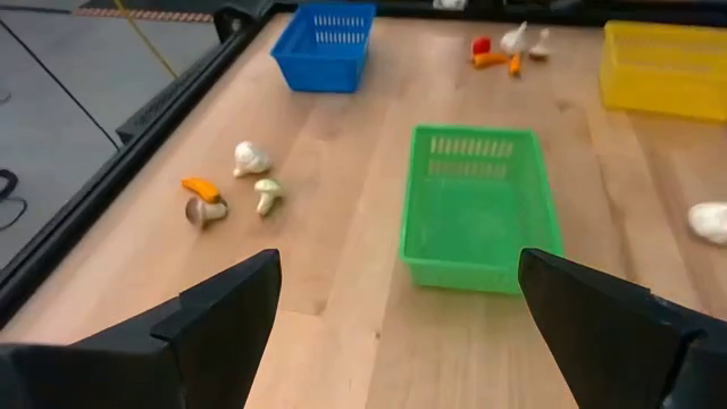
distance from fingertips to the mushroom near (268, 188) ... 26.4 centimetres.
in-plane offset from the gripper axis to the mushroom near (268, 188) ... Left by 10.4 centimetres and down by 4.6 centimetres.
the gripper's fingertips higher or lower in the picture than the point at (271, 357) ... Higher.
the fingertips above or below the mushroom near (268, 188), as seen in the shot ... Below.
